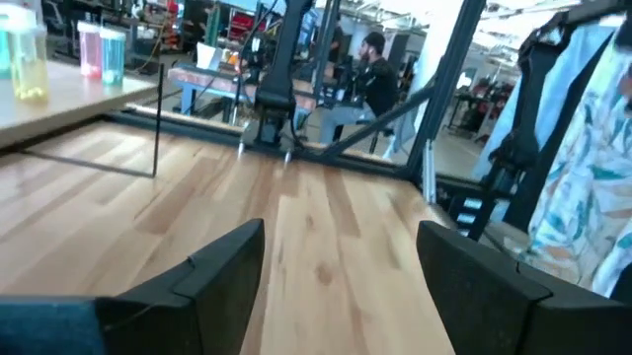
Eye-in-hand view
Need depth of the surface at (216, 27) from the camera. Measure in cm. about 248.0 centimeters
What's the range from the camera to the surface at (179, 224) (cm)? about 41.3 centimeters
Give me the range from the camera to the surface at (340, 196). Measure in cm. about 61.5 centimeters
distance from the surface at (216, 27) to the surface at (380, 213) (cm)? about 244.5 centimeters
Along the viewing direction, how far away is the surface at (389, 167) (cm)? about 82.1 centimeters
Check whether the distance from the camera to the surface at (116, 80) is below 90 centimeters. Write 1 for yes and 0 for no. 1
